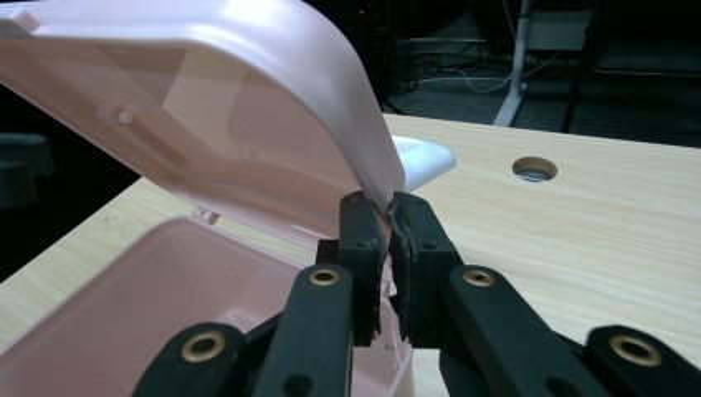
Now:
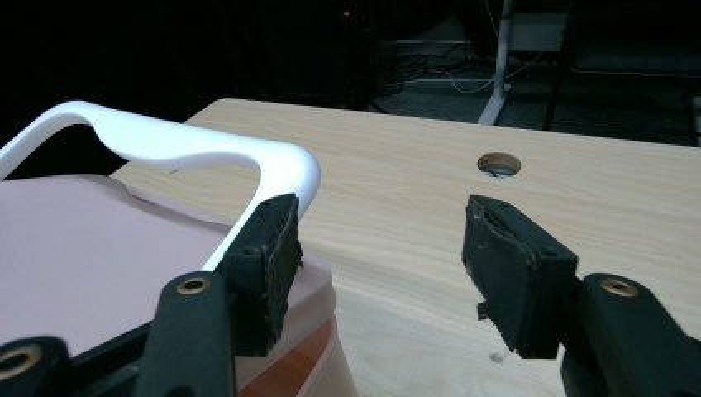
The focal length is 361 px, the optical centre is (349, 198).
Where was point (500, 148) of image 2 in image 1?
[533, 151]
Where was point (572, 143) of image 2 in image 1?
[608, 147]
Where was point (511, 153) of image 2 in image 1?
[546, 157]
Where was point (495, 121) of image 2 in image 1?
[511, 121]
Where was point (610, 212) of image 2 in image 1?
[652, 218]
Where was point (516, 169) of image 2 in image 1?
[552, 174]
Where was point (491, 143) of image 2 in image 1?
[524, 146]
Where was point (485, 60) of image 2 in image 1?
[500, 58]
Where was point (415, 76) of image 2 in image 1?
[430, 75]
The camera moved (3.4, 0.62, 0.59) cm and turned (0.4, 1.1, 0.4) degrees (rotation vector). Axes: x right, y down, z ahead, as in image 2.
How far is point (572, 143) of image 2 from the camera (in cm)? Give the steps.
In image 1: (608, 147)
Lens distortion: small
With the camera's turn undone = (608, 147) rotated by (-0.4, -1.1, -0.4) degrees = (597, 148)
Parallax in x = 597 - 572 = 25 px
Pixels from centre = 597 - 349 = 248 px
Depth = (focal length * move right - pixels from centre * move ahead) / parallax = (361 * 3.4 - 248 * 0.59) / 25 = (1227.4 - 146.32) / 25 = 1081.08 / 25 = 43.2 cm
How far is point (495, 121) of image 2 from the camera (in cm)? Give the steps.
In image 1: (511, 121)
Lens distortion: small
With the camera's turn undone = (511, 121) rotated by (-0.4, -1.1, -0.4) degrees = (502, 123)
Parallax in x = 502 - 495 = 7 px, too small to triangulate
Depth ≈ 155.6 cm
